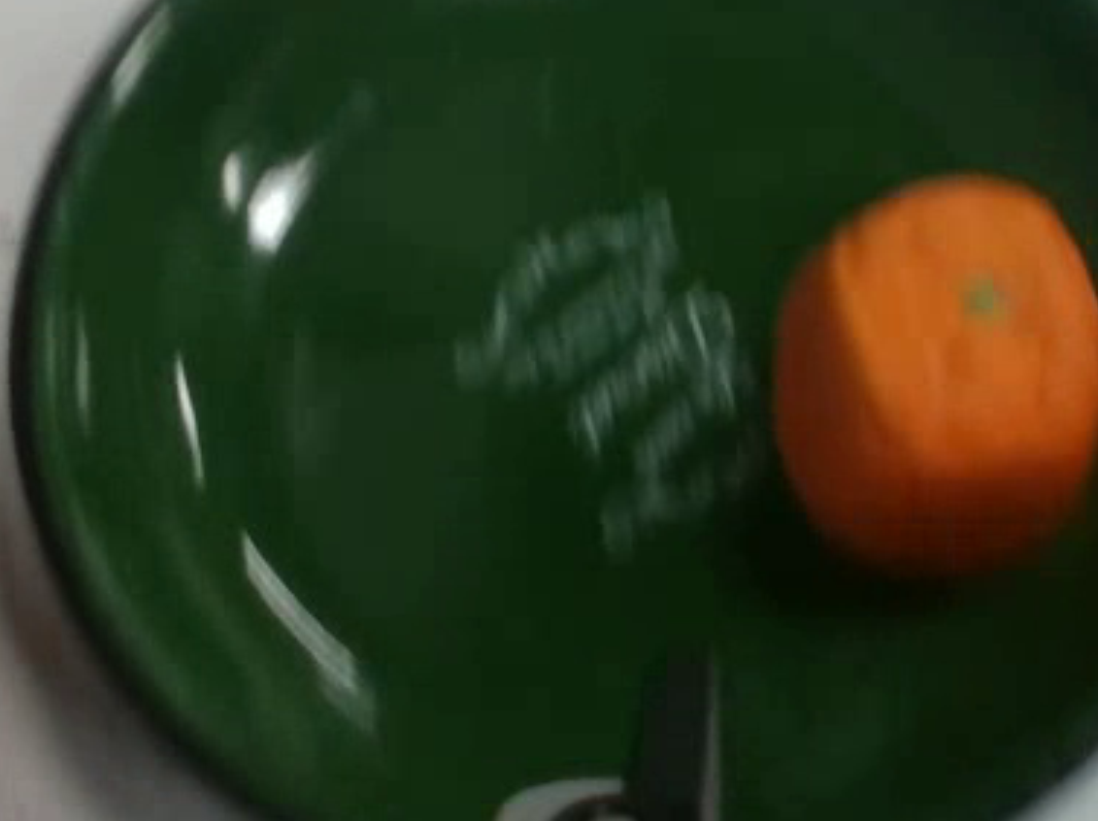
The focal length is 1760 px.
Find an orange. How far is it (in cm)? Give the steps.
Pixel: (939, 342)
Edges: (942, 179), (942, 574)
Apparent size = 574 - 179 = 395 px
Physical size ≈ 6.9 cm
Depth = focal length × physical size / apparent size = 1760 × 6.9 / 395 = 30.7 cm
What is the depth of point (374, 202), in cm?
33.3
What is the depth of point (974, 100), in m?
0.347
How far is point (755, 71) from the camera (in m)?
0.352
